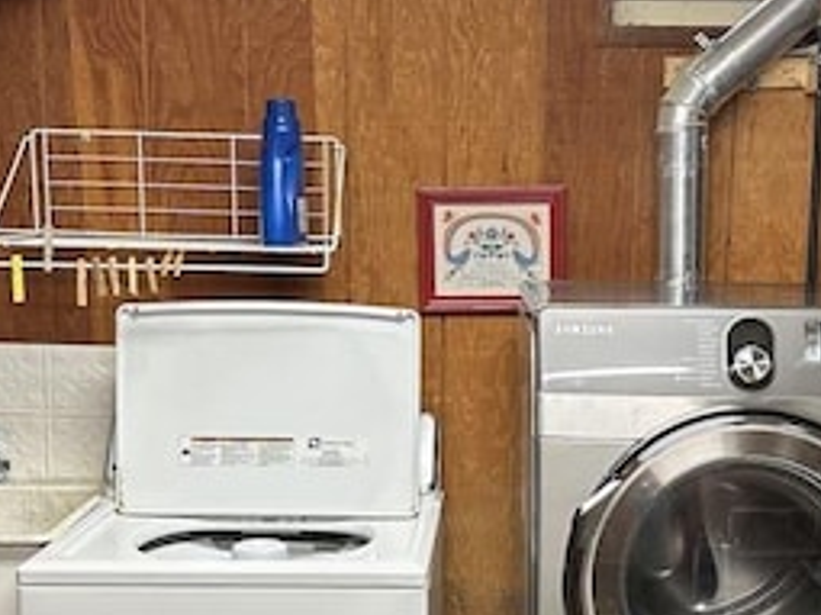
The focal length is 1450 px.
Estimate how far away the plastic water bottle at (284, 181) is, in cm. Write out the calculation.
Edges: (281, 97), (281, 247)
Real span ≈ 26.4 cm
Apparent span = 247 − 97 = 150 px
Depth = focal length × real span ÷ apparent span = 1450 × 26.4 ÷ 150 = 255.2 cm
